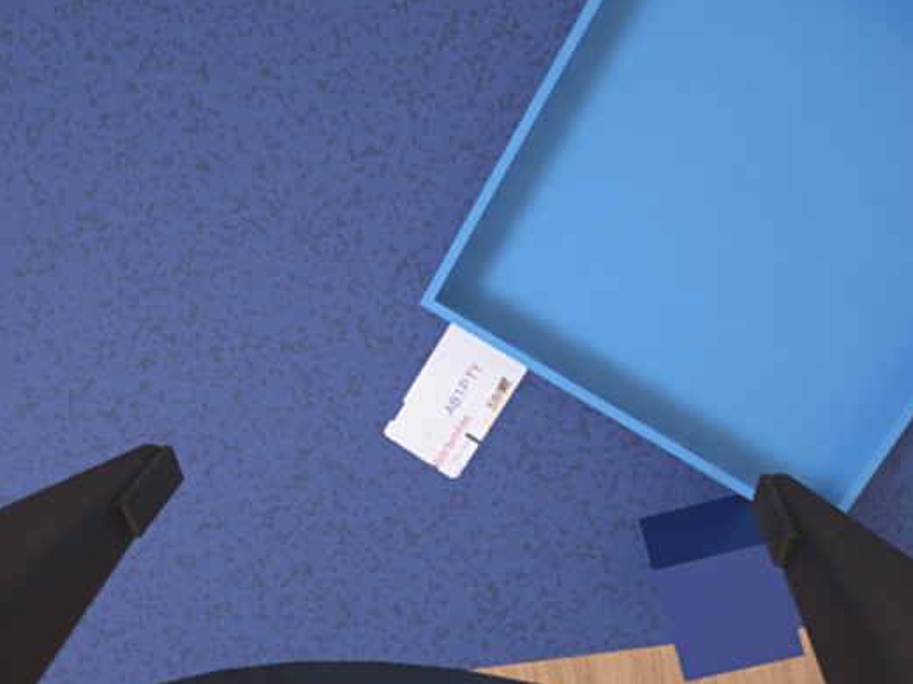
In image terms, is the cube at [720, 589] left of the end effector? no
In image terms, is the tray at [767, 194] left of the end effector? no
In image terms, is pixel [395, 203] left of the end effector? yes
In image terms, is the card at [455, 401] left of the end effector? yes
In image terms, is pixel [411, 443] left of the end effector? yes
fingertips to the tray at [767, 194], forward component along the gripper's pointing direction only in m? Number only. 0.241
For pointing straight at the cube at [720, 589], is the needed shift up or down in the camera frame? down
Along the direction of approach, how far does the cube at [720, 589] lie ahead of the tips in m? Number only. 0.102
